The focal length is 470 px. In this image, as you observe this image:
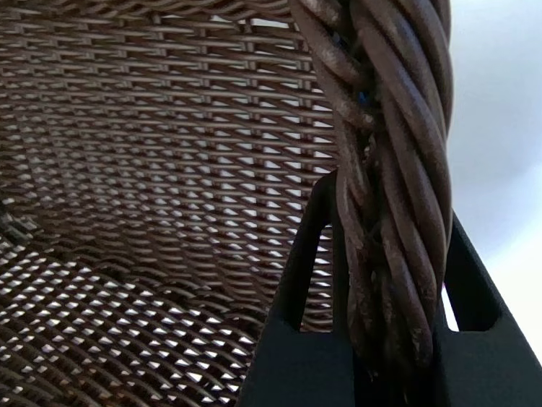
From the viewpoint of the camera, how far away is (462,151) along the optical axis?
331 millimetres

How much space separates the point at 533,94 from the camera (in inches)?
11.75

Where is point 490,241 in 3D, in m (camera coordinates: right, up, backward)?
(0.172, -0.030, -0.348)

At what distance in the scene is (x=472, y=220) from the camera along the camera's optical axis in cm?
34.7

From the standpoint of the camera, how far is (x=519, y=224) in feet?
1.099

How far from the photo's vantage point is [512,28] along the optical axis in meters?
0.289

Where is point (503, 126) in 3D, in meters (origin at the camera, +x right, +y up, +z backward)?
(0.165, 0.055, -0.314)

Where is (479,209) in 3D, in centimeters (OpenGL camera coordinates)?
(16.1, -0.4, -34.2)

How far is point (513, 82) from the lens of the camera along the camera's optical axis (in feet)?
0.986

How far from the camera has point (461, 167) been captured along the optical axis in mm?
335

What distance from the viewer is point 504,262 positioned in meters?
0.350

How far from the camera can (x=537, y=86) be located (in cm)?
29.6
